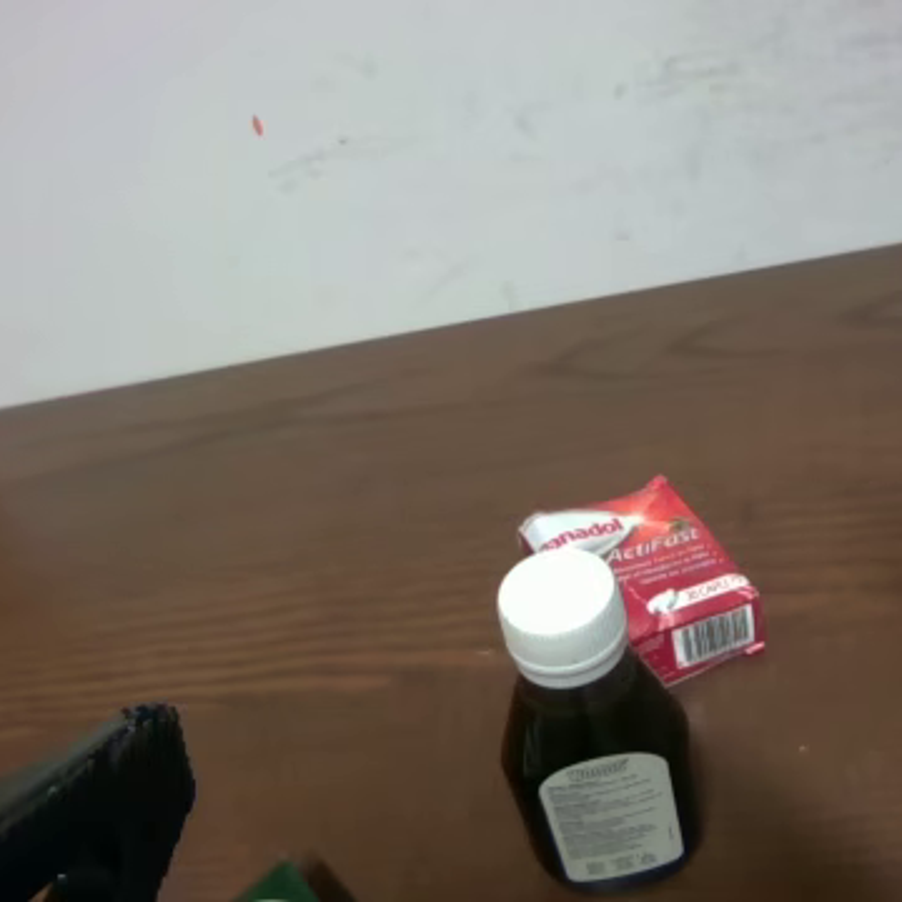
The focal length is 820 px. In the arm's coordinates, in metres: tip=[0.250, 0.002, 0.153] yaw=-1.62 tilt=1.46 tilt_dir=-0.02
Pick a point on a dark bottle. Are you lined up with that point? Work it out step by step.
Dark bottle: at (595, 735)
Where the gripper would land if it went straight down: below the image
Gap right in the image ≈ -0.005 m
Gap up in the image ≈ 0.073 m
Image right, in the arm's axes = (cos(yaw), sin(yaw)) = (cos(-1.62), sin(-1.62)) = (-0.049, -0.999)
Image up, in the arm's axes = (-sin(yaw), cos(yaw)) = (0.999, -0.049)
Move = gap right × image right + gap up × image up = -0.005 × (-0.049, -0.999) + 0.073 × (0.999, -0.049) = (0.073, 0.001) m
New position = tip + move = (0.250, 0.002) + (0.073, 0.001) = (0.323, 0.003) m
Length of the move = √(0.073² + 0.001²) = 0.073 m
Lined up (within 0.02 m)? 0.073 ≥ 0.02, so no
